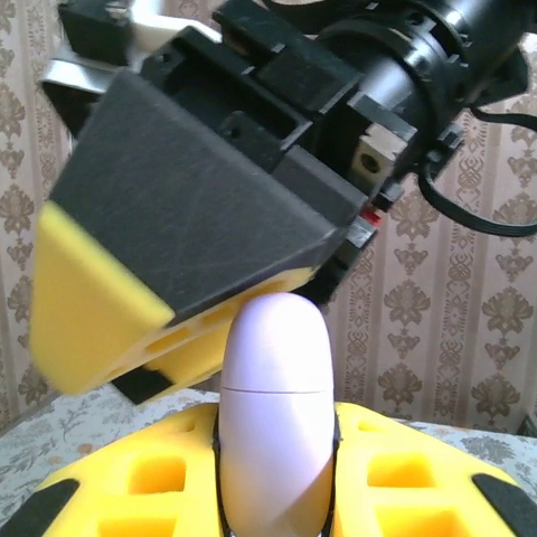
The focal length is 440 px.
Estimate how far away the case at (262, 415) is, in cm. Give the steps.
Actual span ≈ 1.9 cm
Endpoints: (219, 415), (333, 415)
Span in the image = 333 − 219 = 114 px
Depth = focal length × actual span / span in the image = 440 × 1.9 / 114 = 7.3 cm
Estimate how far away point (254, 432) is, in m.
0.069
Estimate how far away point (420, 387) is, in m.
0.685
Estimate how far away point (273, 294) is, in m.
0.082
